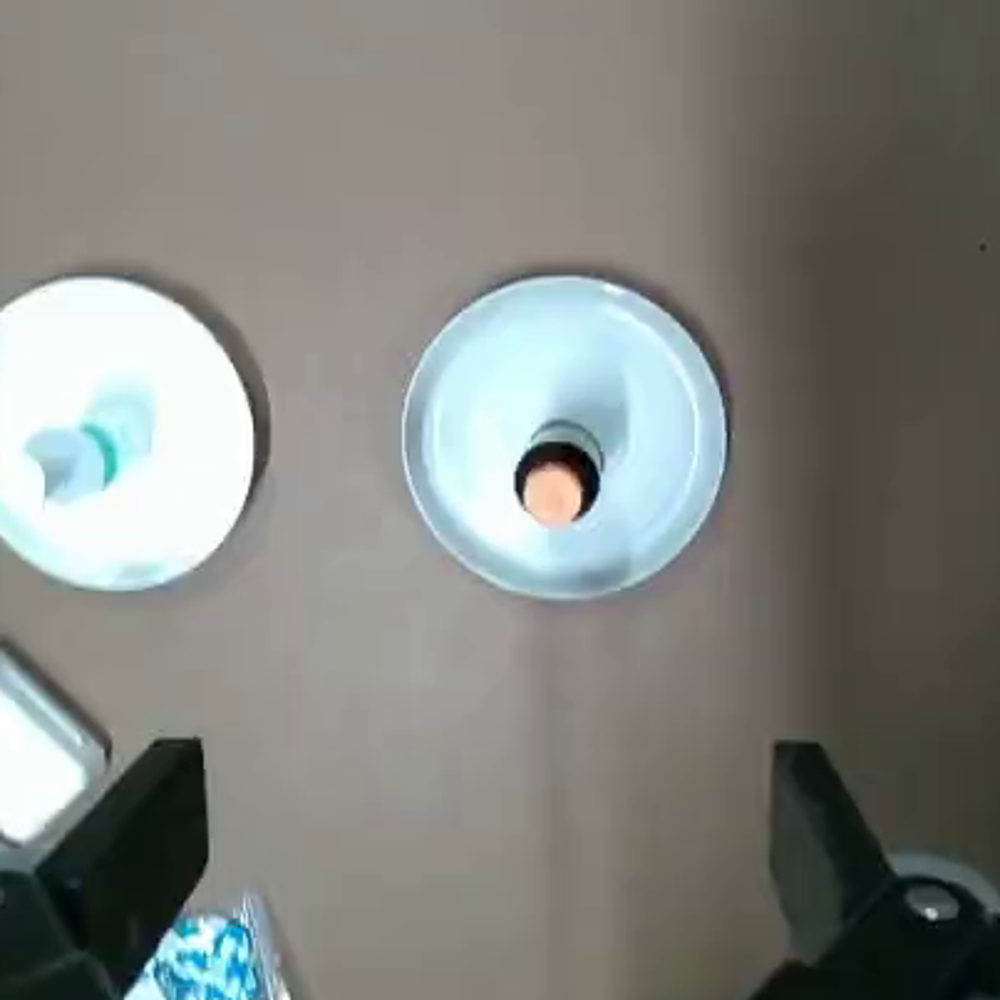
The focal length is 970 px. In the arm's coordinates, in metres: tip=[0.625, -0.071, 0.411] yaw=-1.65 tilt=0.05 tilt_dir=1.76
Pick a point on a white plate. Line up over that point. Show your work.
White plate: pixel (559, 346)
Spot straight below the gripper: (572, 451)
Error right in the image ≈ -0.009 m
Error up in the image ≈ 0.051 m
Image right, in the arm's axes = (cos(yaw), sin(yaw)) = (cos(-1.65), sin(-1.65)) = (-0.079, -0.997)
Image up, in the arm's axes = (-sin(yaw), cos(yaw)) = (0.997, -0.079)
Move = error right · image right + error up · image up = -0.009 · (-0.079, -0.997) + 0.051 · (0.997, -0.079) = (0.052, 0.005) m
Target = tip + move = (0.625, -0.071) + (0.052, 0.005) = (0.677, -0.066) m
Length of the move = √(0.052² + 0.005²) = 0.052 m
Already lined up (within 0.02 m)? 0.052 ≥ 0.02, so no
